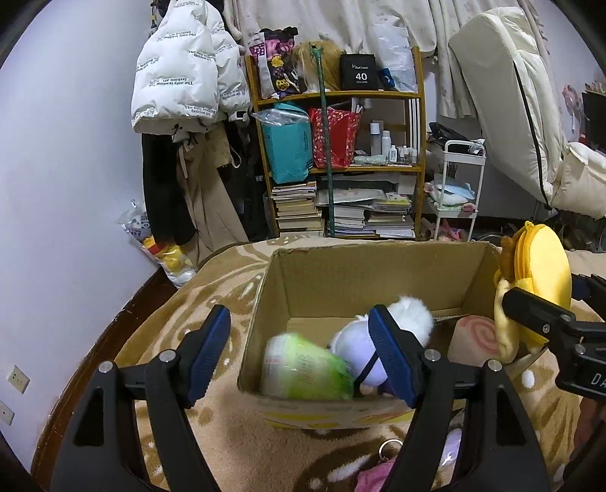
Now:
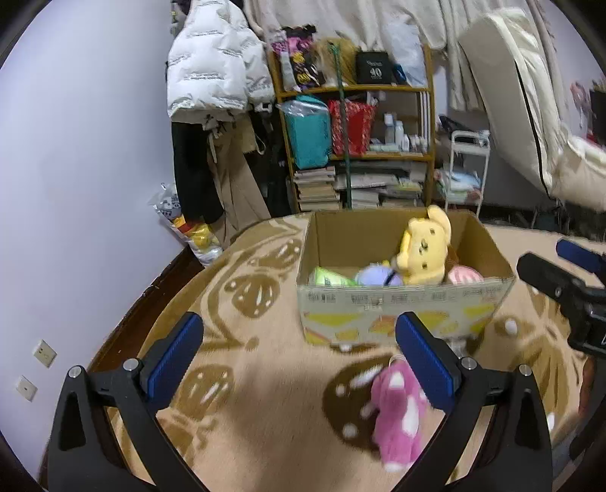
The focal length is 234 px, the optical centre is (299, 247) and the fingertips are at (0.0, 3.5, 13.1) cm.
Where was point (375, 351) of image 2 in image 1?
[361, 435]
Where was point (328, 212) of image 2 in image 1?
[298, 250]
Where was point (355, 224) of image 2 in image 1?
[333, 265]
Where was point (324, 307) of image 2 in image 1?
[284, 410]
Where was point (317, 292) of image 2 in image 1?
[270, 402]
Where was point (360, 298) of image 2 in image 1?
[337, 408]
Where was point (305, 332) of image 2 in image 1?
[266, 420]
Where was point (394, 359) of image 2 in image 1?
[388, 449]
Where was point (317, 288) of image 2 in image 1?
[270, 399]
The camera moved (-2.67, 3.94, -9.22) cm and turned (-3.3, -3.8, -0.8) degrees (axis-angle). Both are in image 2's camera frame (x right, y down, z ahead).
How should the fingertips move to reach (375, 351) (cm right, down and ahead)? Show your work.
Match in image 1: (361, 435)
Lens distortion: too large to triangulate
Depth by eye ≈ 25.9 cm
Right of the camera ≈ 9.4 cm
Down from the camera ≈ 12.9 cm
Offset = (right, down, depth) − fingertips = (9.4, 12.9, 25.9) − (0.0, 3.5, 13.1) = (9.4, 9.4, 12.8) cm
Would closing now pinch that exact spot? no
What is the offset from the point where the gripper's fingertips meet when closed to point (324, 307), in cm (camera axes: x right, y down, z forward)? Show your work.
Match in image 1: (284, 410)
Lens distortion: too large to triangulate
Depth by eye ≈ 22.3 cm
Right of the camera ≈ 2.4 cm
Down from the camera ≈ 5.9 cm
Offset = (right, down, depth) − fingertips = (2.4, 5.9, 22.3) − (0.0, 3.5, 13.1) = (2.4, 2.4, 9.2) cm
Would closing now pinch that exact spot? no
